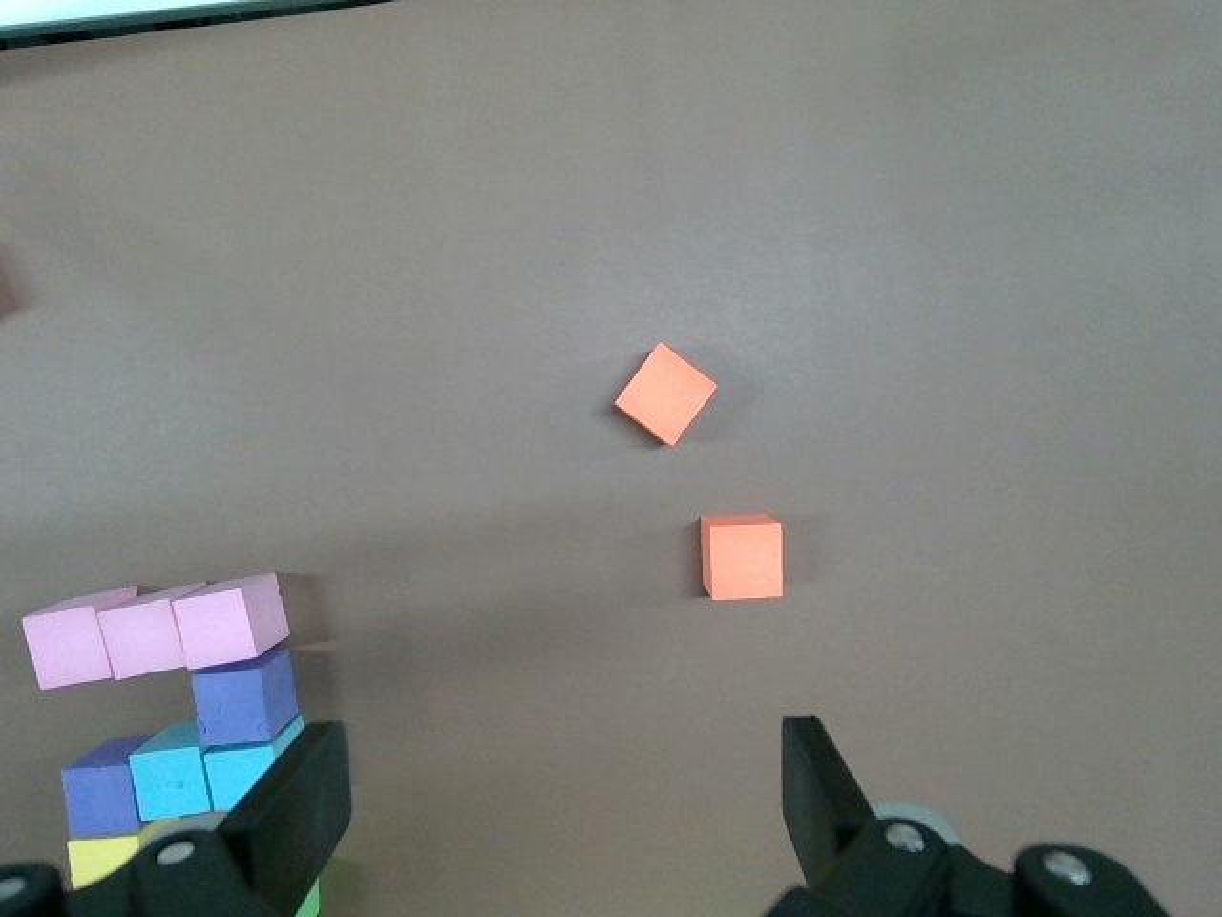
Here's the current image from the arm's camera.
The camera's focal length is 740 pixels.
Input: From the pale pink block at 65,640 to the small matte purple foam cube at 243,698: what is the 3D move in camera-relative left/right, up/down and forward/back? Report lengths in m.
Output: right 0.142 m, down 0.050 m, forward 0.010 m
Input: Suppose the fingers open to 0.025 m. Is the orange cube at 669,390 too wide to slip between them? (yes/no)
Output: yes
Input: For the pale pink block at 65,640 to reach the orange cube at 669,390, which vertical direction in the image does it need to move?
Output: up
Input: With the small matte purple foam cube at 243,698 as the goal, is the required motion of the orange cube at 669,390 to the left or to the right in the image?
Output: left
